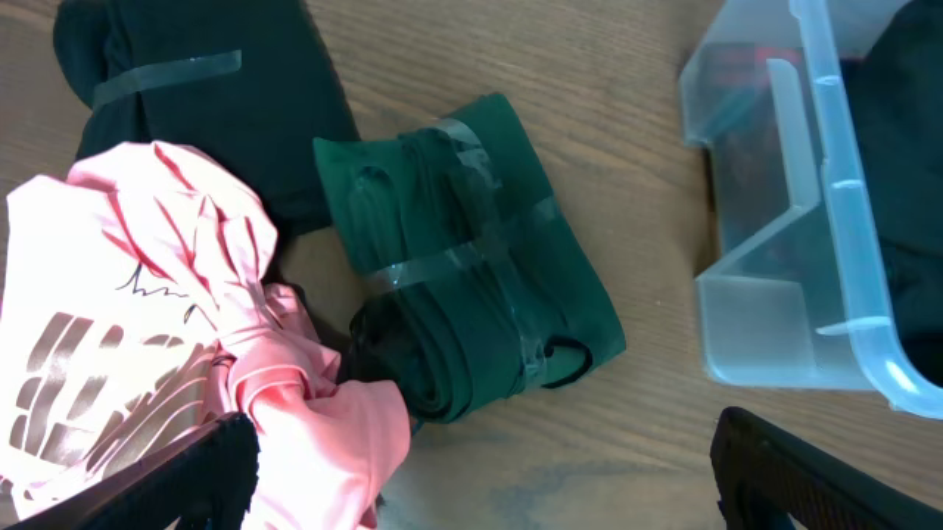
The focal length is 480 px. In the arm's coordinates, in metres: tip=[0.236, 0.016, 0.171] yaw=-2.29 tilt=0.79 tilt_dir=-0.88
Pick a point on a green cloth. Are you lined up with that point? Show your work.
Green cloth: at (444, 333)
Where the gripper would land if lowered straight down: (425, 428)
Error right in the image ≈ 0.006 m
Error up in the image ≈ 0.044 m
Image right, in the arm's axes = (cos(yaw), sin(yaw)) = (cos(-2.29), sin(-2.29)) = (-0.659, -0.752)
Image up, in the arm's axes = (-sin(yaw), cos(yaw)) = (0.752, -0.659)
Move = error right × image right + error up × image up = 0.006 × (-0.659, -0.752) + 0.044 × (0.752, -0.659) = (0.029, -0.034) m
Goal = tip + move = (0.236, 0.016) + (0.029, -0.034) = (0.265, -0.018) m
Length of the move = √(0.029² + (-0.034)²) = 0.045 m
Lined up (within 0.02 m)? 0.045 ≥ 0.02, so no
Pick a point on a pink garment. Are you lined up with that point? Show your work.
Pink garment: at (152, 340)
Where the gripper would land if lowered straight down: (425, 428)
Error right in the image ≈ -0.129 m
Error up in the image ≈ 0.038 m
Image right, in the arm's axes = (cos(yaw), sin(yaw)) = (cos(-2.29), sin(-2.29)) = (-0.659, -0.752)
Image up, in the arm's axes = (-sin(yaw), cos(yaw)) = (0.752, -0.659)
Move = error right × image right + error up × image up = -0.129 × (-0.659, -0.752) + 0.038 × (0.752, -0.659) = (0.114, 0.072) m
Goal = tip + move = (0.236, 0.016) + (0.114, 0.072) = (0.350, 0.088) m
Length of the move = √(0.114² + 0.072²) = 0.135 m
Lined up (within 0.02 m)? 0.135 ≥ 0.02, so no
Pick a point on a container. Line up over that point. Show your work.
Container: at (747, 66)
Where the gripper would land if lowered straight down: (425, 428)
Error right in the image ≈ 0.177 m
Error up in the image ≈ 0.202 m
Image right, in the arm's axes = (cos(yaw), sin(yaw)) = (cos(-2.29), sin(-2.29)) = (-0.659, -0.752)
Image up, in the arm's axes = (-sin(yaw), cos(yaw)) = (0.752, -0.659)
Move = error right × image right + error up × image up = 0.177 × (-0.659, -0.752) + 0.202 × (0.752, -0.659) = (0.035, -0.266) m
Goal = tip + move = (0.236, 0.016) + (0.035, -0.266) = (0.271, -0.250) m
Length of the move = √(0.035² + (-0.266)²) = 0.268 m
Lined up before moving (within 0.02 m)? 0.268 ≥ 0.02, so no
